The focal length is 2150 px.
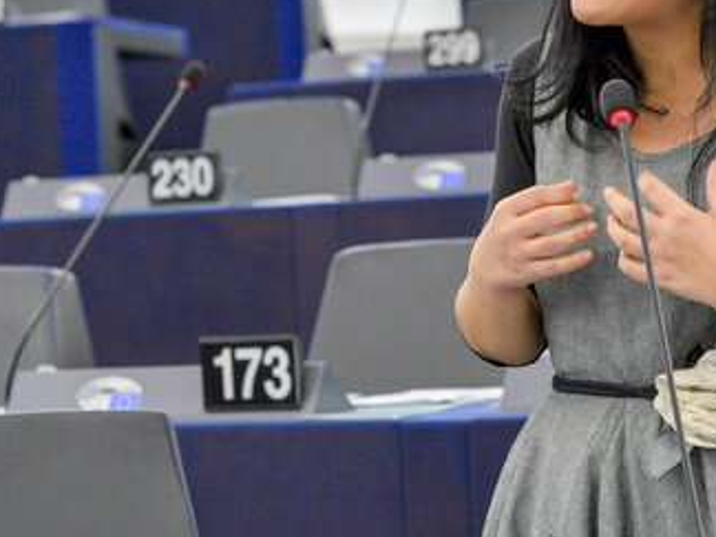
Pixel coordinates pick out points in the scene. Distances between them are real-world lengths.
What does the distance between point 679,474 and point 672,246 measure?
0.22 meters

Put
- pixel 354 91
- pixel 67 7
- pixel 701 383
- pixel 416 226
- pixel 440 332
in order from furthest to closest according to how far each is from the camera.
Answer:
pixel 67 7 → pixel 354 91 → pixel 416 226 → pixel 440 332 → pixel 701 383

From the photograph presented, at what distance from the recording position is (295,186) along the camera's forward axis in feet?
16.5

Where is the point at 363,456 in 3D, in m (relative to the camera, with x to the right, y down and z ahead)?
(0.01, 0.24, 2.74)

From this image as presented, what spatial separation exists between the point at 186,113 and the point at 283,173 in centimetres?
231

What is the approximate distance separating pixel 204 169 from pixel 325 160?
2.03ft

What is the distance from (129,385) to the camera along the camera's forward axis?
3028 millimetres

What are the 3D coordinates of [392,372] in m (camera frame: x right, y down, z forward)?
(0.05, 0.16, 3.31)

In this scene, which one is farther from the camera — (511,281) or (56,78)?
(56,78)

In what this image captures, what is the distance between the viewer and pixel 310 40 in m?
7.75

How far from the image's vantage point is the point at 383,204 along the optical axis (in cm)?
432

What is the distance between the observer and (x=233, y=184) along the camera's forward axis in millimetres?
4541

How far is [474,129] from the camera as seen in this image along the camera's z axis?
18.9 feet

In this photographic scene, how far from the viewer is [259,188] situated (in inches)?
199

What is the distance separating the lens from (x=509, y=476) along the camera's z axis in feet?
5.23

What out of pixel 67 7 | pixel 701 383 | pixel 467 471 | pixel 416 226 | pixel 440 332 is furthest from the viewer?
pixel 67 7

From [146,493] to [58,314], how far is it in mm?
1528

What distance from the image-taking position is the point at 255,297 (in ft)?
14.3

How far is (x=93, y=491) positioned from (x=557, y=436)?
2.29ft

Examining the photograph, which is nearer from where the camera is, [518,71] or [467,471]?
[518,71]

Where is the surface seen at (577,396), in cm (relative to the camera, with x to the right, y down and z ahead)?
(16, 9, 157)

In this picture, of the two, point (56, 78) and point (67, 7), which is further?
point (67, 7)

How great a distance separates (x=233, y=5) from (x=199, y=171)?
321cm
